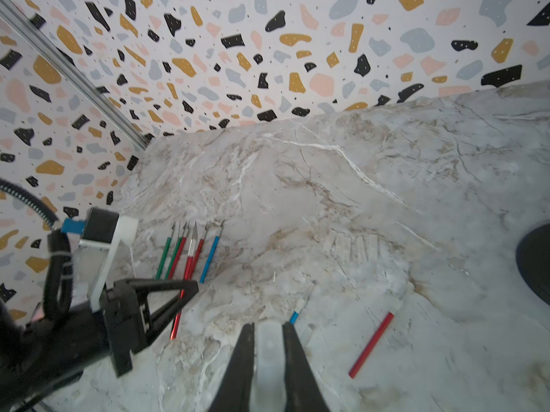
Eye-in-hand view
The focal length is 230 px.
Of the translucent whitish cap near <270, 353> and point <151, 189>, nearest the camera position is the translucent whitish cap near <270, 353>.
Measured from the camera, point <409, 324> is 312 millimetres away.
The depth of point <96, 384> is 427 millimetres.
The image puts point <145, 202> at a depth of 662 millimetres.
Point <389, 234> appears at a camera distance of 378 millimetres.
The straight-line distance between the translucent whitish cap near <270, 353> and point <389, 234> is 358 millimetres.
